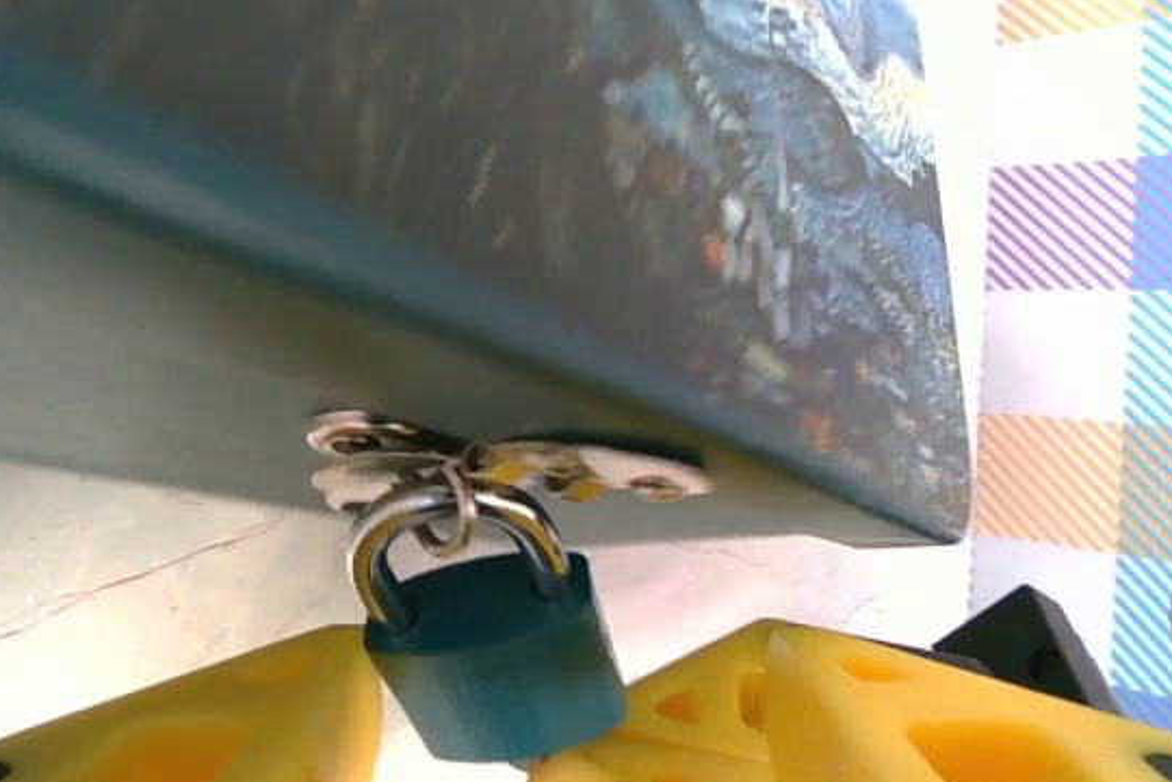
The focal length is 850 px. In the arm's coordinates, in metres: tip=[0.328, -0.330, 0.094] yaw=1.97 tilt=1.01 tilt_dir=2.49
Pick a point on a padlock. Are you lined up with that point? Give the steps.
Padlock: at (495, 661)
Going straight down, the gripper lands at: (573, 671)
Gap right in the picture ≈ -0.011 m
Gap up in the picture ≈ 0.005 m
Picture right, in the arm's axes = (cos(yaw), sin(yaw)) = (cos(1.97), sin(1.97)) = (-0.389, 0.921)
Picture up, in the arm's axes = (-sin(yaw), cos(yaw)) = (-0.921, -0.389)
Move = gap right · picture right + gap up · picture up = -0.011 · (-0.389, 0.921) + 0.005 · (-0.921, -0.389) = (0.000, -0.012) m
New position = tip + move = (0.328, -0.330) + (0.000, -0.012) = (0.328, -0.342) m
Distance to move = √(0.000² + (-0.012)²) = 0.012 m
Lined up (within 0.02 m)? 0.012 < 0.02, so yes
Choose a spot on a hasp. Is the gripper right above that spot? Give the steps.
Hasp: at (512, 466)
Going straight down, the gripper lands at: (573, 671)
Gap right in the picture ≈ -0.017 m
Gap up in the picture ≈ 0.026 m
Picture right, in the arm's axes = (cos(yaw), sin(yaw)) = (cos(1.97), sin(1.97)) = (-0.389, 0.921)
Picture up, in the arm's axes = (-sin(yaw), cos(yaw)) = (-0.921, -0.389)
Move = gap right · picture right + gap up · picture up = -0.017 · (-0.389, 0.921) + 0.026 · (-0.921, -0.389) = (-0.017, -0.026) m
New position = tip + move = (0.328, -0.330) + (-0.017, -0.026) = (0.311, -0.356) m
Distance to move = √((-0.017)² + (-0.026)²) = 0.031 m
Lined up (within 0.02 m)? 0.031 ≥ 0.02, so no
